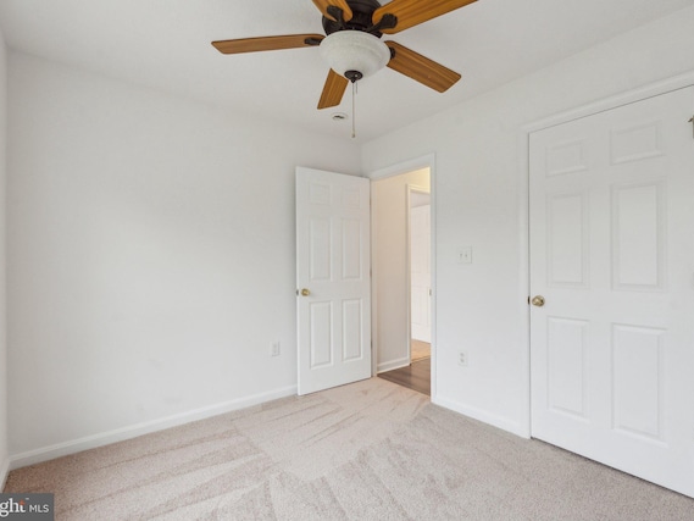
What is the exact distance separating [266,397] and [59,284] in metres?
1.68

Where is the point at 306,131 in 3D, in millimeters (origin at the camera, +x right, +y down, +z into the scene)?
(-365, -1190, 3408)

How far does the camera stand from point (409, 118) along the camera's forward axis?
3147 millimetres

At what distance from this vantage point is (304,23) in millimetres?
1906

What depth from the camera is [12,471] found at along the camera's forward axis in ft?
7.01

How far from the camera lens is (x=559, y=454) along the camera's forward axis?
7.19 ft

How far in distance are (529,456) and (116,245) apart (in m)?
2.94

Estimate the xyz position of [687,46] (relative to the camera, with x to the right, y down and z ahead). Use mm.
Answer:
(1678, -1052, 1756)

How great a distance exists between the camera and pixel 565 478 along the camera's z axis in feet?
6.39

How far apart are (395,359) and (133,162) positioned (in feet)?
10.0

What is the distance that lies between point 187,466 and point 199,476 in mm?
151

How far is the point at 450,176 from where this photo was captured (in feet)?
9.55

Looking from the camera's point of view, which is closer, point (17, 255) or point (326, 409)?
point (17, 255)

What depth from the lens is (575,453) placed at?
2184mm

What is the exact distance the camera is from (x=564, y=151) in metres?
2.24

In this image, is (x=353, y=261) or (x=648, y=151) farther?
(x=353, y=261)

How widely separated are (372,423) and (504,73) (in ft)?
8.42

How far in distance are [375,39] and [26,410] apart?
2.77m

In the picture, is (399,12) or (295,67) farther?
(295,67)

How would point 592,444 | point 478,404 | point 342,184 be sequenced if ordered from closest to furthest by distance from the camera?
point 592,444 → point 478,404 → point 342,184

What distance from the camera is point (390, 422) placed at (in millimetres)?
2670

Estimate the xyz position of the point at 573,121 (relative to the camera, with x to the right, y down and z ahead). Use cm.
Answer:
(138, -84, 219)

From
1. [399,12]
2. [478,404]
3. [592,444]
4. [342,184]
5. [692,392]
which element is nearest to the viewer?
[399,12]
